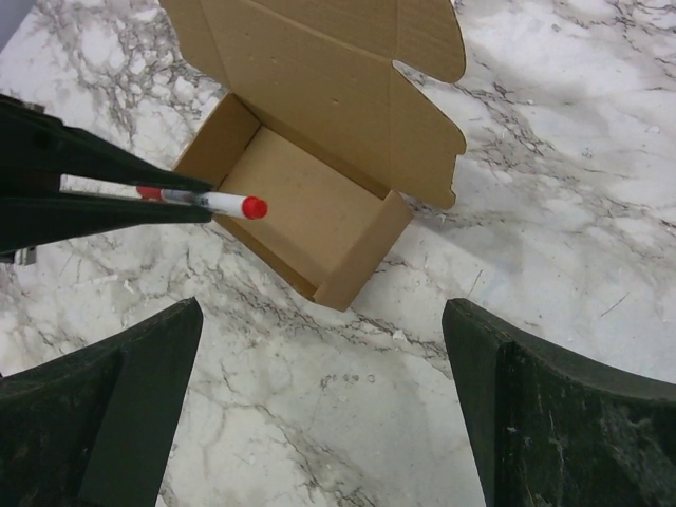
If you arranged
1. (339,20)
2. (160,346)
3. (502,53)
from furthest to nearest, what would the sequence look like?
1. (502,53)
2. (339,20)
3. (160,346)

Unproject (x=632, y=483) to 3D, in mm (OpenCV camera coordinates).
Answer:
(43, 33, 60)

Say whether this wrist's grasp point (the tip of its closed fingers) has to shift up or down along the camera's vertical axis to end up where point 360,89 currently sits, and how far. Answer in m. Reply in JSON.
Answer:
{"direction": "up", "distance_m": 0.107}

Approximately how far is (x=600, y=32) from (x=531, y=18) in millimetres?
50

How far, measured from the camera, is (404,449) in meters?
0.28

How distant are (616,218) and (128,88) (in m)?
0.51

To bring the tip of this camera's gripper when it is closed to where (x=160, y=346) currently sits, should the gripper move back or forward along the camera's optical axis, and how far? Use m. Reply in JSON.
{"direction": "back", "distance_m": 0.036}

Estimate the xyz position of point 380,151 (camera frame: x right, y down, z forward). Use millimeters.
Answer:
(24, -62, 248)

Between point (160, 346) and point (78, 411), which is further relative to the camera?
point (160, 346)

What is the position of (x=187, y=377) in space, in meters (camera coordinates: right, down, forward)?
(-0.050, 0.040, 0.135)

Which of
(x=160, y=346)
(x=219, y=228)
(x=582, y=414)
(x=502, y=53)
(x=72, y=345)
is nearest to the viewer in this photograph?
(x=582, y=414)

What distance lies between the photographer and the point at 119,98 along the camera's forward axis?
0.48 metres

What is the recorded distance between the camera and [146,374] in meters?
0.11

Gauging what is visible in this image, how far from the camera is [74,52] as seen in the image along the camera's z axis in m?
0.54

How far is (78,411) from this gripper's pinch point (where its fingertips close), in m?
0.08

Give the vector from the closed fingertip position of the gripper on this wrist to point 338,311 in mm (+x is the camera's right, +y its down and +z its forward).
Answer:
(6, 24, 170)

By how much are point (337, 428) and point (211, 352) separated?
127 mm

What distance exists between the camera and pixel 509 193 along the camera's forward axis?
0.962 ft

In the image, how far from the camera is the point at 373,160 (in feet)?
0.86

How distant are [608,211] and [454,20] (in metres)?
0.18

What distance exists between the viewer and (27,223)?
0.16m

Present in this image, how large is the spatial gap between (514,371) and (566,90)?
0.28 metres

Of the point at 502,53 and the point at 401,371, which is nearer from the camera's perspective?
the point at 401,371

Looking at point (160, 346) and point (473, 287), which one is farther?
point (473, 287)

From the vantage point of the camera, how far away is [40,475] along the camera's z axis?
0.226 ft

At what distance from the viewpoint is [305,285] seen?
1.011ft

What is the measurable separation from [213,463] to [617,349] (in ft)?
0.98
